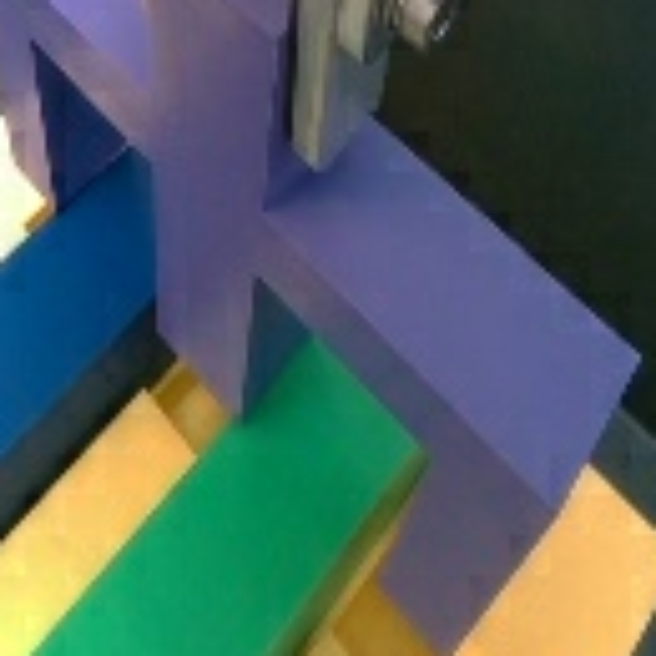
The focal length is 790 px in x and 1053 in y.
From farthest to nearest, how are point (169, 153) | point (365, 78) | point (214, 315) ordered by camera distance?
point (214, 315), point (169, 153), point (365, 78)

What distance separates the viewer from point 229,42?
129 mm

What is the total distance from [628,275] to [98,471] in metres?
0.191

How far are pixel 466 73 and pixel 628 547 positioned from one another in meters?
0.141

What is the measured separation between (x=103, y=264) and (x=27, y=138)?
0.113 ft

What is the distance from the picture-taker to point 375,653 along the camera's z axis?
0.747 feet

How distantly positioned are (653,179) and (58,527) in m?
0.209

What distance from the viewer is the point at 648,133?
0.274 metres

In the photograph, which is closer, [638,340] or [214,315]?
[214,315]

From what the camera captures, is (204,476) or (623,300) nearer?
(204,476)

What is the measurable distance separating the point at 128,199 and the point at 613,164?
16.7 cm

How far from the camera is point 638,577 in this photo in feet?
0.761

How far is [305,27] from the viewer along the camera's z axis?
0.121m

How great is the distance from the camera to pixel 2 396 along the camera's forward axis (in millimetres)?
199

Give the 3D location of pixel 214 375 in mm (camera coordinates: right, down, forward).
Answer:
(-29, 9, 203)

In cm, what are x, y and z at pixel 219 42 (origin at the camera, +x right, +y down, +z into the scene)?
(-1.9, -3.7, 13.2)

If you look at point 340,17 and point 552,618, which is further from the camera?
point 552,618

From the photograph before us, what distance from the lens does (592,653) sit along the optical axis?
0.222 m

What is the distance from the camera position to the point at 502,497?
0.470ft

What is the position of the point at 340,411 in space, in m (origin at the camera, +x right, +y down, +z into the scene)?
(0.003, 0.016, 0.210)

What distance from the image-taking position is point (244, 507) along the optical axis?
0.196m

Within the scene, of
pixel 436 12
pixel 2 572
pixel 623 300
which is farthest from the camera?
pixel 623 300

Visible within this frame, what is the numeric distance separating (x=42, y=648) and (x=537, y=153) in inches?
8.43
